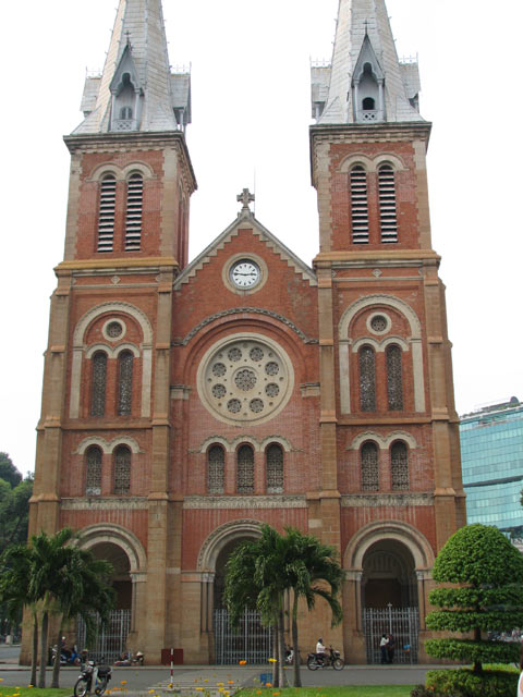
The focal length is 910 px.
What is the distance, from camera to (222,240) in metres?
43.9

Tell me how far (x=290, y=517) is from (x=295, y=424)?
167 inches

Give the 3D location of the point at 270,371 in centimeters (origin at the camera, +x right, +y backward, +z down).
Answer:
(43, -4228, 109)

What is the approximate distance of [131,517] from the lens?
130 feet

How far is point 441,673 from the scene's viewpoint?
74.4 ft

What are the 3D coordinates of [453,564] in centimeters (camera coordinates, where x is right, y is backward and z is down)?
(498, -2347, 561)

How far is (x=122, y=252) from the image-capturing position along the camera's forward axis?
44.4 m

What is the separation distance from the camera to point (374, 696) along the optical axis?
924 inches

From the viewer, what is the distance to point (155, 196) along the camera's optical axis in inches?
1779

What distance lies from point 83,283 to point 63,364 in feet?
14.0

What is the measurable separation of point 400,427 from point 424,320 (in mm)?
5207

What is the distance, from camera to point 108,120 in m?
47.1

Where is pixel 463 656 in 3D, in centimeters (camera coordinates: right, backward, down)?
(511, -2288, 778)

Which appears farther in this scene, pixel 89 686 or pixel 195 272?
pixel 195 272

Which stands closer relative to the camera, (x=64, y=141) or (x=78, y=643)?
(x=78, y=643)

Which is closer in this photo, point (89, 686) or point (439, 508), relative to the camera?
point (89, 686)

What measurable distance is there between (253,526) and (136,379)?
8676mm

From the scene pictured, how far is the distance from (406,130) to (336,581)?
24.7 metres

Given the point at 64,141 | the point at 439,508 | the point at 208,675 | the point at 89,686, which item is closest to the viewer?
the point at 89,686

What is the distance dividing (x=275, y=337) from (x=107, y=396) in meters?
8.25

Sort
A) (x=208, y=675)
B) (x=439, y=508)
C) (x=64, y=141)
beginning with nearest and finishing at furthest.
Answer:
1. (x=208, y=675)
2. (x=439, y=508)
3. (x=64, y=141)

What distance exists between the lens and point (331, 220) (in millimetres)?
44156

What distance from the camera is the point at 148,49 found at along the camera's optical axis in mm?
49406
